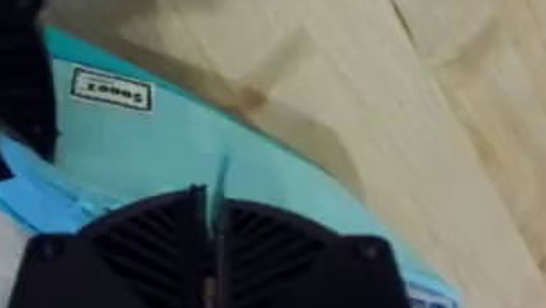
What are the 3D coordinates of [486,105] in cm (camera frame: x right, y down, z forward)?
(11.5, -2.6, 36.8)

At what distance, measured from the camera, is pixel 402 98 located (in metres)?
0.347

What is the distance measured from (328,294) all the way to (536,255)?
0.984 ft

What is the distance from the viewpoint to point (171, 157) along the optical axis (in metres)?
0.240

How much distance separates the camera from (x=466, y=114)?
0.365m

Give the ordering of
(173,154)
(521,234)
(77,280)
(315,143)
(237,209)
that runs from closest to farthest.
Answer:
(77,280) < (237,209) < (173,154) < (315,143) < (521,234)

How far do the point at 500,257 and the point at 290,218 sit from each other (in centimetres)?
26.1

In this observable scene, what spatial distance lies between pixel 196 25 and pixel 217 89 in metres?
0.032

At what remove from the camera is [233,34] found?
305 millimetres

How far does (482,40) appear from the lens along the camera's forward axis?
35.4 centimetres

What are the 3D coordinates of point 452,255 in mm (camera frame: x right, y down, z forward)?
(103, 59, 390)

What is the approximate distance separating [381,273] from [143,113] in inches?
5.02

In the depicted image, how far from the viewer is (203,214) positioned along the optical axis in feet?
0.605

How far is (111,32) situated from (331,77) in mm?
112

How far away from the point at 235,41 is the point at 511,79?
159 millimetres

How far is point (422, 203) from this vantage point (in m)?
0.372

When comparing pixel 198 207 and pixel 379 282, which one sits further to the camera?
pixel 198 207

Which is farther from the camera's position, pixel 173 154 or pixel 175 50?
pixel 175 50

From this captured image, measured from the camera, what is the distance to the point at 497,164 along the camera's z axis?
1.252ft

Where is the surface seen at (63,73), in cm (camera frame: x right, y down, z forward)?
(-8.1, -3.1, 24.5)

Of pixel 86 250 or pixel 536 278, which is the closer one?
pixel 86 250

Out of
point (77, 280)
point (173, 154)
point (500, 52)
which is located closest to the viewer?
point (77, 280)

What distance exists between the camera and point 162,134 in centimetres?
24.6
